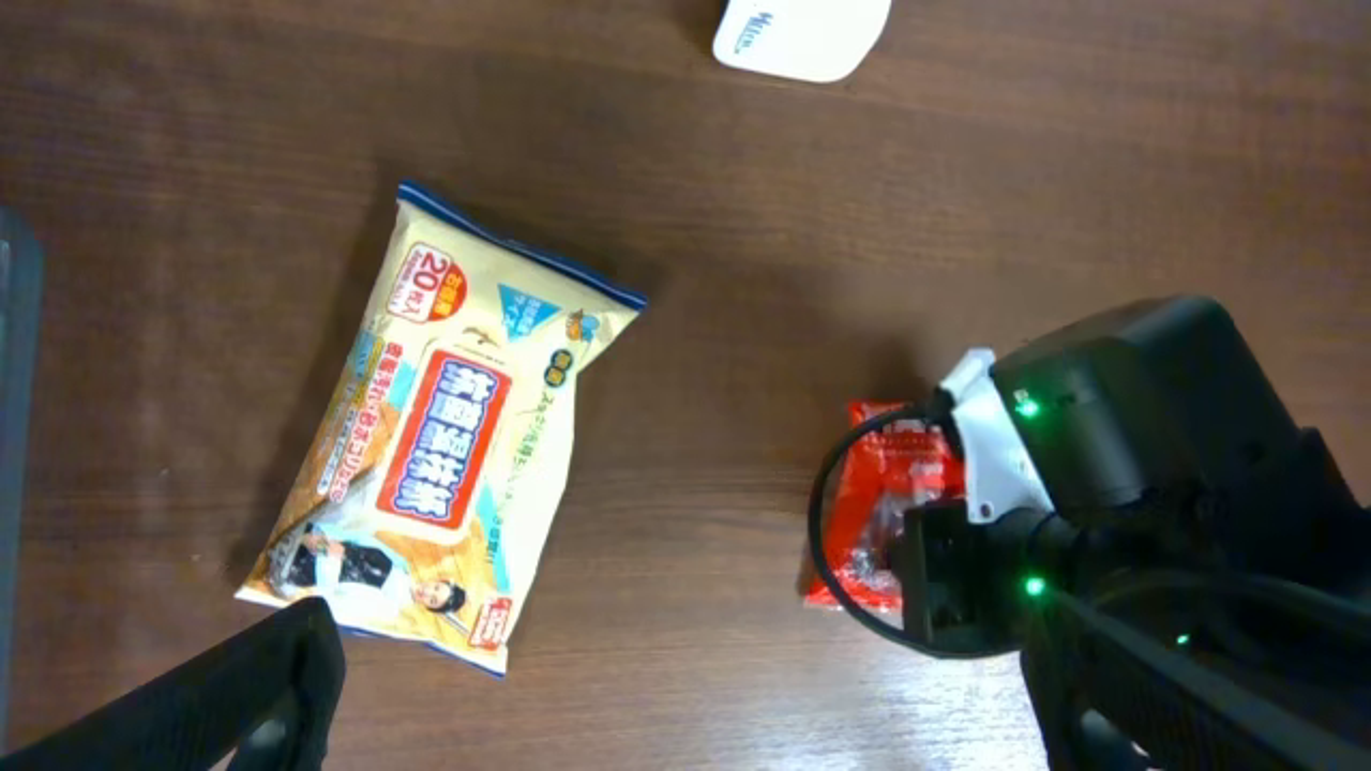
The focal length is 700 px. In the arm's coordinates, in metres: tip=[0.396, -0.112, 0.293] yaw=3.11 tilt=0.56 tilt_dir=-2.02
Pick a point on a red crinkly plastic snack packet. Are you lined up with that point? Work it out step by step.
Red crinkly plastic snack packet: at (902, 470)
Where the gripper would land: (553, 475)
Offset right in the image ~ 0.186 m
Offset up in the image ~ 0.003 m
Image right, in the arm's axes = (cos(yaw), sin(yaw)) = (cos(3.11), sin(3.11)) = (-1.000, 0.032)
Image up, in the arm's axes = (-sin(yaw), cos(yaw)) = (-0.032, -1.000)
Move = offset right * image right + offset up * image up = 0.186 * (-1.000, 0.032) + 0.003 * (-0.032, -1.000) = (-0.186, 0.003) m
Target = tip + move = (0.396, -0.112) + (-0.186, 0.003) = (0.210, -0.109) m
Length of the move = sqrt((-0.186)**2 + 0.003**2) = 0.186 m
Lined up (within 0.02 m)? 0.186 >= 0.02, so no
